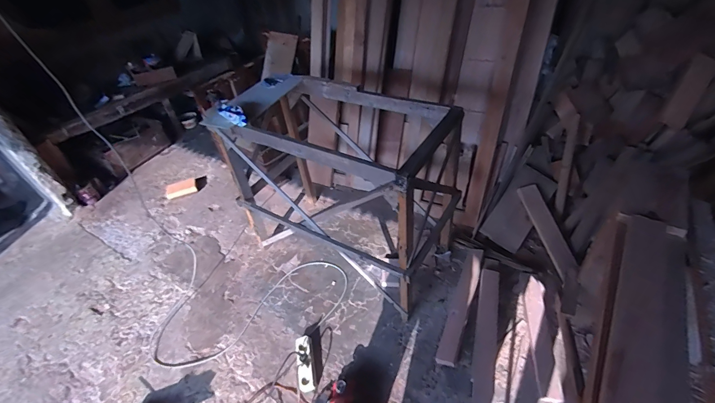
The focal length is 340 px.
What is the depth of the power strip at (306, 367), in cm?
133.4
